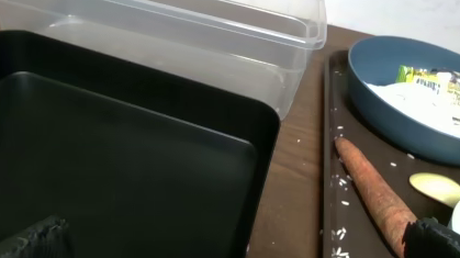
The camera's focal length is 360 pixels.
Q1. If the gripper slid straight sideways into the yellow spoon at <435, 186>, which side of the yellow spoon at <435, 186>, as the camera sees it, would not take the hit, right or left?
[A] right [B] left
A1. [A]

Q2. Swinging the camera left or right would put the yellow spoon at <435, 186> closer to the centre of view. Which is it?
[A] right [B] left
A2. [A]

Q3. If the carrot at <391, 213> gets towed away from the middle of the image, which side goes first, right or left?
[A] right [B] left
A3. [A]

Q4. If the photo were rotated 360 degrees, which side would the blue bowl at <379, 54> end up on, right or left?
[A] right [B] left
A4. [A]

